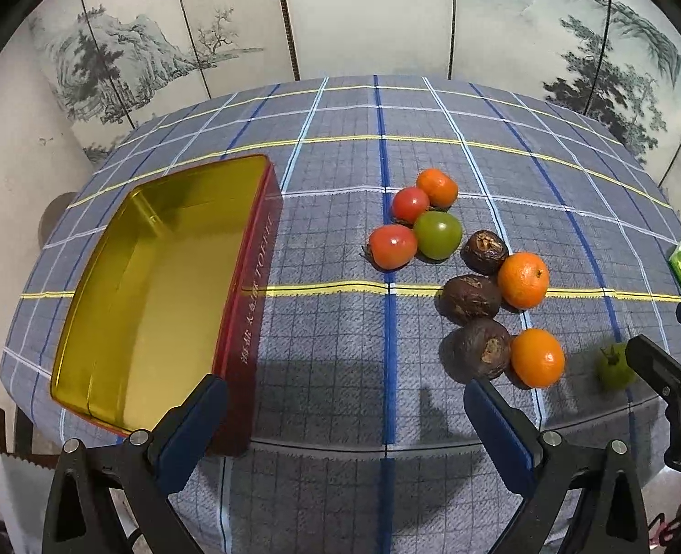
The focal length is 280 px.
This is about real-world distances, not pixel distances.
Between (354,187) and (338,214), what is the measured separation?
0.135 ft

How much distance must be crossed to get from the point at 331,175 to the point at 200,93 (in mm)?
1138

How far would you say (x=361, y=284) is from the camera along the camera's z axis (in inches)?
7.92

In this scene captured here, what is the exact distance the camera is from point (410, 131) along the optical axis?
326 millimetres

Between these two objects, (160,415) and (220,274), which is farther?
(220,274)

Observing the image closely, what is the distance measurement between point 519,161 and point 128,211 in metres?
0.47

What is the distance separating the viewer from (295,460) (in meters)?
0.14

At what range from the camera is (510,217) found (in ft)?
0.75

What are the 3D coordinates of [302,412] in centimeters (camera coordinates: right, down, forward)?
(-2.3, 8.1, 15.5)

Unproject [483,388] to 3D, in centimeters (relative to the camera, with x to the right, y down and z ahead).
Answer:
(5.3, 4.1, 8.9)

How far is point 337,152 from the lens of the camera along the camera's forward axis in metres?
0.30

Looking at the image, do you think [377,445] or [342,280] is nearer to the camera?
[377,445]

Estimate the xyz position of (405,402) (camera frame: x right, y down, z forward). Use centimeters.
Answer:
(3.9, 7.4, 15.3)

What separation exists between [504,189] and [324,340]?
0.789 ft

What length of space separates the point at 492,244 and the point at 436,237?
4.6 cm

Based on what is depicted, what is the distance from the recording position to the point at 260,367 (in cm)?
17.4

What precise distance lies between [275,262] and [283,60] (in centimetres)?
87.5

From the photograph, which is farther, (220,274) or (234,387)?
(220,274)

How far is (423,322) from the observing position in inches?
7.13

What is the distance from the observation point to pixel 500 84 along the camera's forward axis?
25.38 inches

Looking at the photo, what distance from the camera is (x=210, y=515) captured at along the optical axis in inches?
4.56

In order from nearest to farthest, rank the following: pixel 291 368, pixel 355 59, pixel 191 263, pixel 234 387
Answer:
pixel 234 387 → pixel 291 368 → pixel 191 263 → pixel 355 59

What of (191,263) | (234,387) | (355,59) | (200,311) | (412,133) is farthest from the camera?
(355,59)
